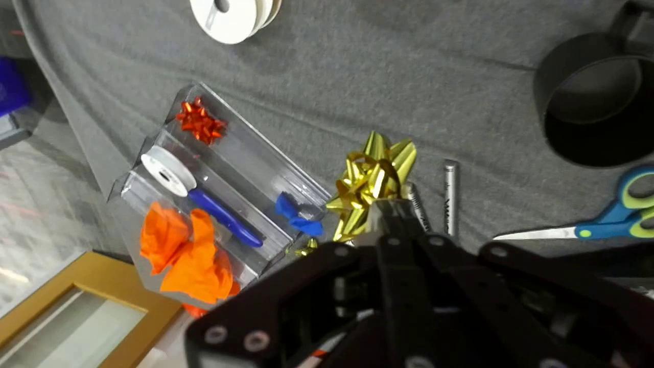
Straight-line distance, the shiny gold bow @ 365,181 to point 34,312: 275.1 cm.
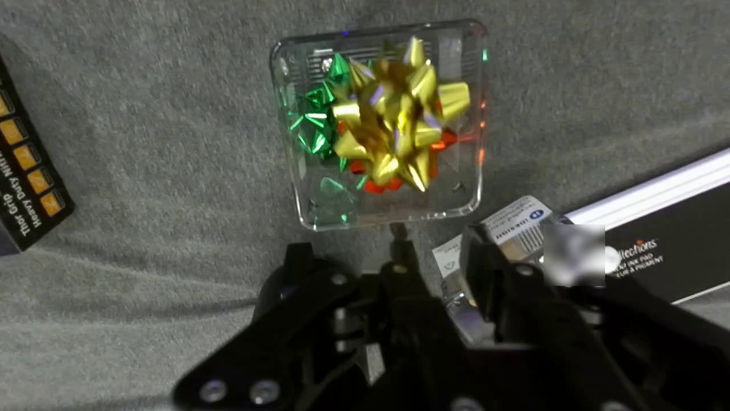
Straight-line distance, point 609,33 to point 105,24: 31.2 cm.
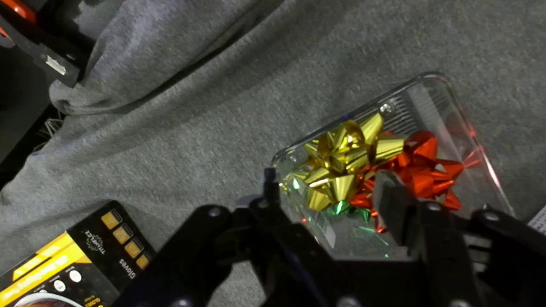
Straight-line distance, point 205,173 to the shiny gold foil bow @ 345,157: 14.8 cm.
